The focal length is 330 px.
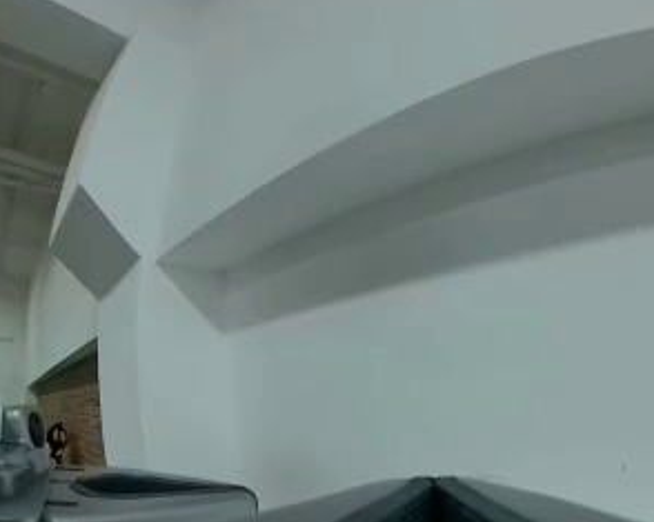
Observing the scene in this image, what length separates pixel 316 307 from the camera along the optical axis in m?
0.597

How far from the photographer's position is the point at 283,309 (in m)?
0.657

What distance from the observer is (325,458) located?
525 mm

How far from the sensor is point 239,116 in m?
0.605

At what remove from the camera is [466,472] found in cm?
35.9

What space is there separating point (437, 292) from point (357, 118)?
24.7 centimetres

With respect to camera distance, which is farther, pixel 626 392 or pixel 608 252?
pixel 608 252

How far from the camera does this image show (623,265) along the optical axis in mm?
287

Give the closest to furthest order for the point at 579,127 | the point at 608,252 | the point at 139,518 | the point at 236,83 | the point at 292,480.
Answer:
the point at 139,518, the point at 608,252, the point at 579,127, the point at 292,480, the point at 236,83

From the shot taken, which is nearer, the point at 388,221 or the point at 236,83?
the point at 388,221

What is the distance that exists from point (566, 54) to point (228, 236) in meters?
0.586

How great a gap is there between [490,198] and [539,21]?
0.741 ft

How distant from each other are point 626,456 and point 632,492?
1.84 inches

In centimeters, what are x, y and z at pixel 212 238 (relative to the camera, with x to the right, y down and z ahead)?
(-21.5, -4.4, 65.6)

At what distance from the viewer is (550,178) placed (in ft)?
1.209

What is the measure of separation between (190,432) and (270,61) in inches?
28.62

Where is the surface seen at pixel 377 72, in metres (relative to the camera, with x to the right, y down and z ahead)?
(0.051, -0.234, 0.399)

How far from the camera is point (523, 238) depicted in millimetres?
378

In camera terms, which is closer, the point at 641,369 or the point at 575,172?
the point at 641,369

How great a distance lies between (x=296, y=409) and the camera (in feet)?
1.933

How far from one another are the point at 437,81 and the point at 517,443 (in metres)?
0.436

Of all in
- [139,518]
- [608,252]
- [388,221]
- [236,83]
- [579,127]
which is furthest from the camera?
[236,83]

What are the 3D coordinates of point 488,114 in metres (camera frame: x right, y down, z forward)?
(0.175, -0.178, 0.352)
